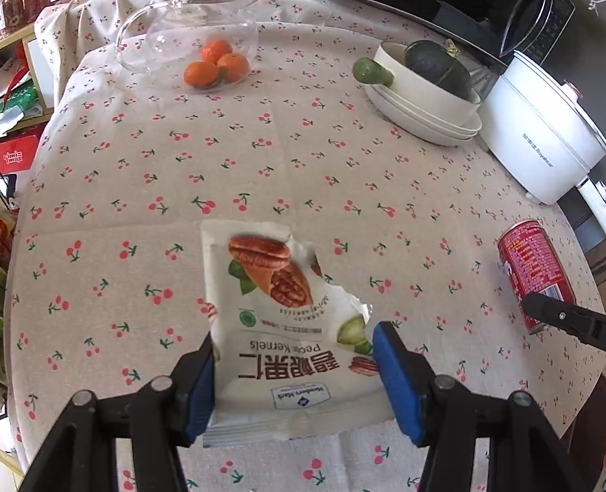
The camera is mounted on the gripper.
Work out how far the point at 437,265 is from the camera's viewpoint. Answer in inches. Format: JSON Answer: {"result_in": 8.9}
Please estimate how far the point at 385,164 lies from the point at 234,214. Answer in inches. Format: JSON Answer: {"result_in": 6.5}
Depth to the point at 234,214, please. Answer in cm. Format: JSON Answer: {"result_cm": 20.2}
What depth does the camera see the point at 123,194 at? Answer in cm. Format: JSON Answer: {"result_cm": 18.7}
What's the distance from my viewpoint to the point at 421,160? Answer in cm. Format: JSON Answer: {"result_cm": 29.4}
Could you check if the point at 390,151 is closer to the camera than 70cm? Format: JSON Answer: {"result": true}
